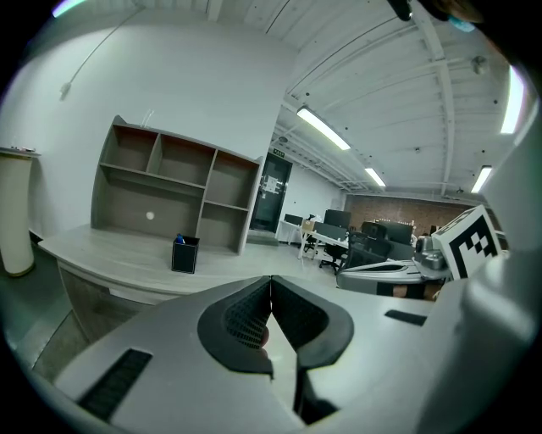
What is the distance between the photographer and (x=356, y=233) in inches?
51.45

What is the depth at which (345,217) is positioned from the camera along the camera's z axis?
2.294 m

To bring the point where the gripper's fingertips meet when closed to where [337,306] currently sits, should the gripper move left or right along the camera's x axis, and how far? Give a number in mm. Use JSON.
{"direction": "right", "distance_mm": 30}

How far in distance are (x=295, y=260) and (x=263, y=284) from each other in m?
3.003

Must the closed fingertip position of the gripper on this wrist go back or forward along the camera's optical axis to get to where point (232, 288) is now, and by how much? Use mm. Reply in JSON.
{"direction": "back", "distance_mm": 27}

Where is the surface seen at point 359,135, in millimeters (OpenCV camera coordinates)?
(1810, -1625, 2027)

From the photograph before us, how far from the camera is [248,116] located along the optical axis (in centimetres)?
74.2

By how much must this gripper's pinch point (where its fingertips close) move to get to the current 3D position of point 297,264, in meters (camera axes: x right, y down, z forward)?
(0.590, 1.003, 2.501)

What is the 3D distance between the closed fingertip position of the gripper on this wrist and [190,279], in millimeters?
431

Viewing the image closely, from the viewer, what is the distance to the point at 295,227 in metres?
3.287

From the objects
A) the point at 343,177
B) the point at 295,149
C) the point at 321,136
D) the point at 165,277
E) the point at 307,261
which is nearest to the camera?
the point at 165,277

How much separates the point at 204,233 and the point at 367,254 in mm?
1609

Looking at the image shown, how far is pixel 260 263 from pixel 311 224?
142.0cm

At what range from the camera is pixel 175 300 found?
5.9 centimetres

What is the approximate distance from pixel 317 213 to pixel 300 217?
1654mm

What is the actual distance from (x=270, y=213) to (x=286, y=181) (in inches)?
44.47

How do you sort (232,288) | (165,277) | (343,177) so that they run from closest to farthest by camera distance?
(232,288)
(165,277)
(343,177)

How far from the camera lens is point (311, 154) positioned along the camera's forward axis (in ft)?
11.361

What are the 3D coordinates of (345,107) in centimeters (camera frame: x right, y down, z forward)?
(120.4, -173.6, 151.0)

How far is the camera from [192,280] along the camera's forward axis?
37.7 centimetres

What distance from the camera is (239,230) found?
779mm

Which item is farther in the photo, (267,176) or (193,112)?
(267,176)

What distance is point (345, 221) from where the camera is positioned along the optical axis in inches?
89.53

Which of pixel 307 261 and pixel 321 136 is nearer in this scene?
pixel 321 136

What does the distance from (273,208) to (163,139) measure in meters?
3.626

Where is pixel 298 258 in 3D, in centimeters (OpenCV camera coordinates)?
(70.4, 106.2, 300.7)

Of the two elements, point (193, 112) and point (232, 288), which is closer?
point (232, 288)
